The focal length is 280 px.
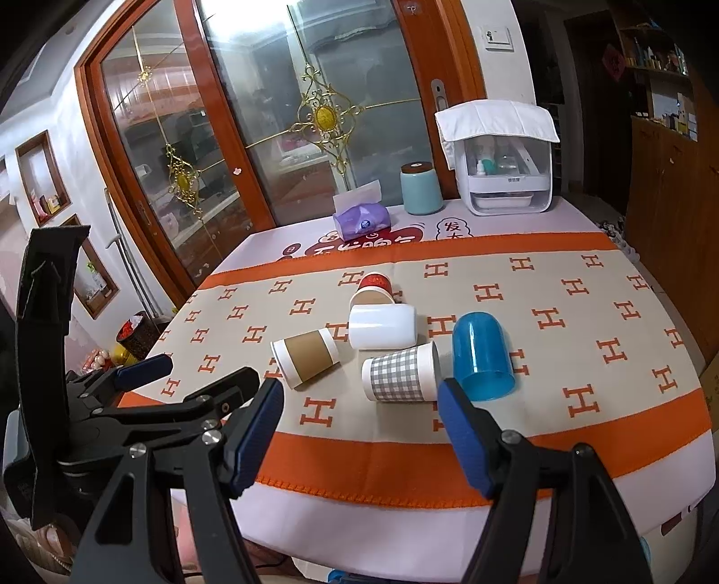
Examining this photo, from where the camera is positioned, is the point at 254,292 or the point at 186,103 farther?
the point at 186,103

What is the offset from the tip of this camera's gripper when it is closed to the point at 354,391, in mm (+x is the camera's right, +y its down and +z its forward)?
(-9, 74, 226)

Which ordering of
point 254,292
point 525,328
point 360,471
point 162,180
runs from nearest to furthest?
point 360,471 < point 525,328 < point 254,292 < point 162,180

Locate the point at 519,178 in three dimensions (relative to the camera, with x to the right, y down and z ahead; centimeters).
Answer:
(38.3, -31.5, 52.7)

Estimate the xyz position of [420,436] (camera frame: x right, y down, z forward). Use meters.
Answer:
(0.068, 0.145, 0.285)

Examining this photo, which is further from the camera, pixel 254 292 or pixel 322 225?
pixel 322 225

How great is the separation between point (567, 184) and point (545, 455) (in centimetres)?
337.9

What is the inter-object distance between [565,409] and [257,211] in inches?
40.76

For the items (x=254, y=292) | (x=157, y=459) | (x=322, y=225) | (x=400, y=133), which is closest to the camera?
(x=157, y=459)

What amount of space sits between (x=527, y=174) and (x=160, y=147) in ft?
4.44

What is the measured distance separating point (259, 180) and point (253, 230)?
21.6 centimetres

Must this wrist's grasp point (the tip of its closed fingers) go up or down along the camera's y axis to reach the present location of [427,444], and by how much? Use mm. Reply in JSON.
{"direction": "down", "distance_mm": 115}

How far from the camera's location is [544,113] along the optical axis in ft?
1.37

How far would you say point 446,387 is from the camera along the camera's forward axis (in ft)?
0.38

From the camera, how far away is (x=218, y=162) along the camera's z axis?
0.86 meters

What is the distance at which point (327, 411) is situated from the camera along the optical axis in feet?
1.12

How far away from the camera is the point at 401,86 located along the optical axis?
58.9 centimetres

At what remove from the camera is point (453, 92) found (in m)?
0.56

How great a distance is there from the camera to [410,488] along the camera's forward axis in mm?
241

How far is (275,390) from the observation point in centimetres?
11.2

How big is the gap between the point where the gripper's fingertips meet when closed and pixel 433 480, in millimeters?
196

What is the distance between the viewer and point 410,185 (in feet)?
2.19

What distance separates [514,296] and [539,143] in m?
0.42

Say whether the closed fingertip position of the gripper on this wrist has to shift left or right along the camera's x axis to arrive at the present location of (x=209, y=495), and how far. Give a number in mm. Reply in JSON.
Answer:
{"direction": "left", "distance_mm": 42}

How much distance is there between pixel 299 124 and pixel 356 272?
0.55m

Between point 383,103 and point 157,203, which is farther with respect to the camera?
point 157,203

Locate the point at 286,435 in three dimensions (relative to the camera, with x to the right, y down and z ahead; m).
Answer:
(-0.096, 0.165, 0.325)
